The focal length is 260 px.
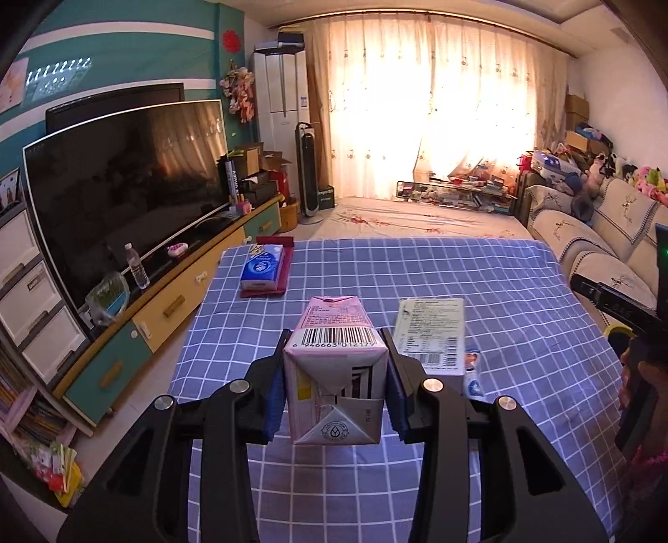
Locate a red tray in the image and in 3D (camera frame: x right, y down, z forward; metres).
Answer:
[286,266], at (-0.070, -0.014, 0.391)

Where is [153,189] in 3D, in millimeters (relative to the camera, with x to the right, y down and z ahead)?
(-1032, -496, 1163)

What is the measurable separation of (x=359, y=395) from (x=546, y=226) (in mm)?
2073

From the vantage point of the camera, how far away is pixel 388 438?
183 millimetres

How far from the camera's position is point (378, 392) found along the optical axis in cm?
8.8

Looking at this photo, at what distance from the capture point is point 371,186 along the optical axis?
104.45 inches

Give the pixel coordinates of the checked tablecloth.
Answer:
[459,284]

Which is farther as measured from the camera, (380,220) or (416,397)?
(380,220)

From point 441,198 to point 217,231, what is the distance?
1996mm

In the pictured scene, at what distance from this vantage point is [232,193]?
1.723m

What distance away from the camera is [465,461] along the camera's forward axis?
4.3cm

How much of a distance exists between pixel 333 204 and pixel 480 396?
97.59 inches

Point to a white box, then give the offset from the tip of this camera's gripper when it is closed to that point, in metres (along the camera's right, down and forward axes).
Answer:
(432, 330), offset (0.100, 0.020, 0.106)

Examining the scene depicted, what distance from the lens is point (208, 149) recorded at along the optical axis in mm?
1510

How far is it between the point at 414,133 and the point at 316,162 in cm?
105.7

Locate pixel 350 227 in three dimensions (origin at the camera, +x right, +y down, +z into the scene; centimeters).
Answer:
(13.0, -34.8, 183.1)

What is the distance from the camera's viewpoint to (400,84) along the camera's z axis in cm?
198.2

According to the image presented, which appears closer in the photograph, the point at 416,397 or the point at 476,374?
the point at 416,397

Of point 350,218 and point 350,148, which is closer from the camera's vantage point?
point 350,218

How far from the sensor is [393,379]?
82 mm
